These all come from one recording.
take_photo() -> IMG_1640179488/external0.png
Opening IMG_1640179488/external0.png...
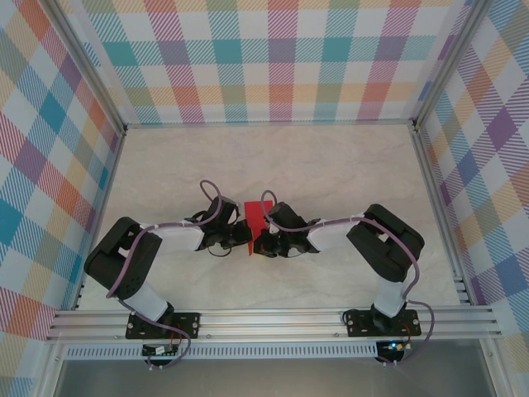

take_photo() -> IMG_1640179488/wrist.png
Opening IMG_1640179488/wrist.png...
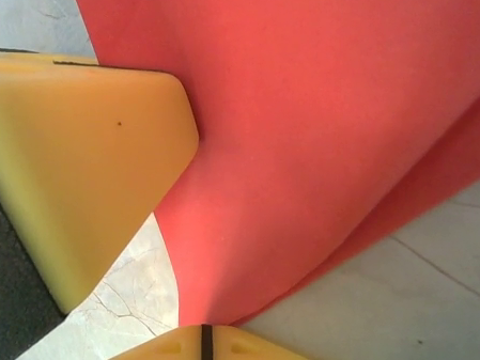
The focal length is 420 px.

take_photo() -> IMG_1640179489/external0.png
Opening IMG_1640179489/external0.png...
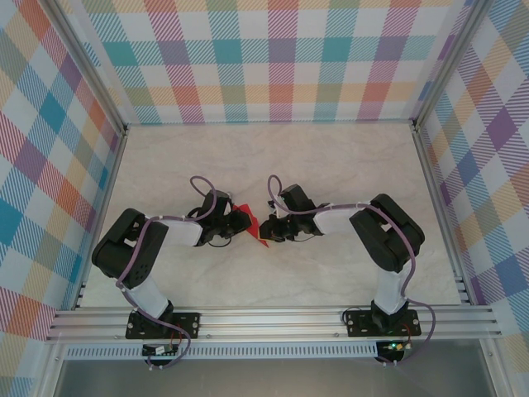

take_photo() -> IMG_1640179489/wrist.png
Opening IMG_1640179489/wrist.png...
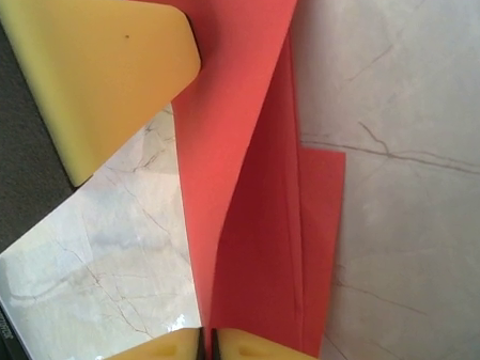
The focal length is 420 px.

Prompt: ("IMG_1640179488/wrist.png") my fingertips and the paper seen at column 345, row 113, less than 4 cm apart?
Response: nope

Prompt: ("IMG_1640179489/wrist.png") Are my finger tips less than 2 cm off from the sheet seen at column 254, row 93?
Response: nope

